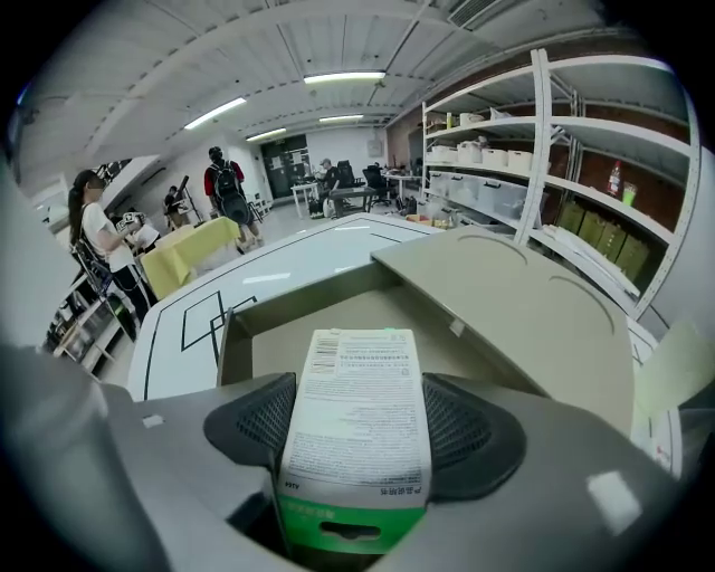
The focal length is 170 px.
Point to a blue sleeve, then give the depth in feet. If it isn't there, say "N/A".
N/A
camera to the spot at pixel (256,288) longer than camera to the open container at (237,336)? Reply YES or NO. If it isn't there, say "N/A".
YES
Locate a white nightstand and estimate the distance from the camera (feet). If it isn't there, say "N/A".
N/A
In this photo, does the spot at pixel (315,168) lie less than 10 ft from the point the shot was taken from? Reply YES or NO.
NO
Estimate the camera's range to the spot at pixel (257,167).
13.9 ft
